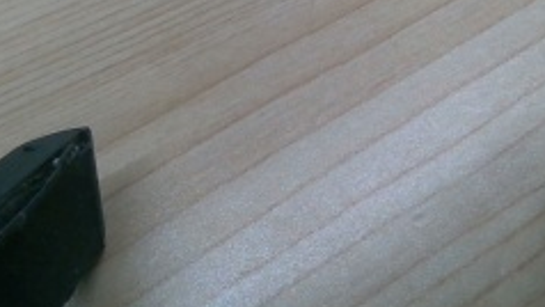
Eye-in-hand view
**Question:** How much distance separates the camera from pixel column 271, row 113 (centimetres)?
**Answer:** 10.8

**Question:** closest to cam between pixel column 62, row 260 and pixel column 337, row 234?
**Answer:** pixel column 62, row 260

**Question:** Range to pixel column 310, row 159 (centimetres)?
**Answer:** 10.4

